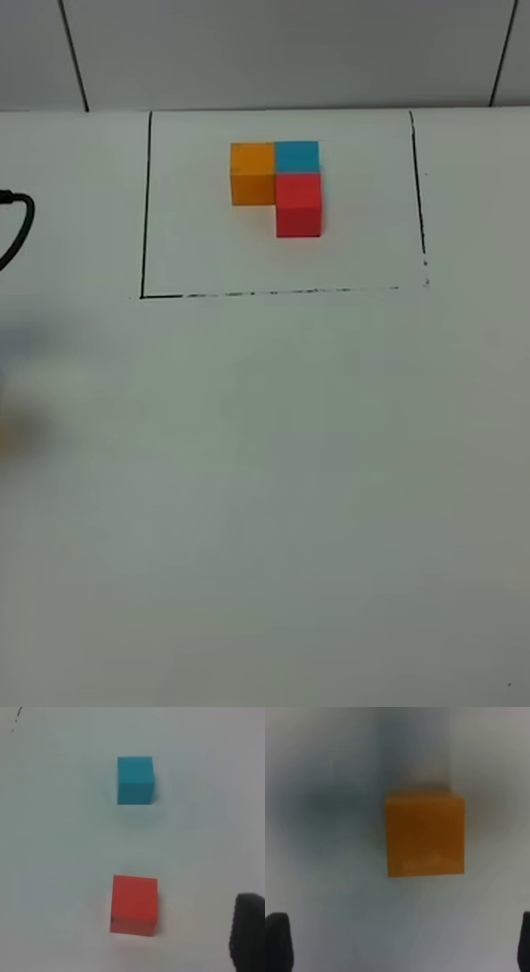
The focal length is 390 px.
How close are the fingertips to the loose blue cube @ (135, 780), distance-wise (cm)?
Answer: 31.9 cm
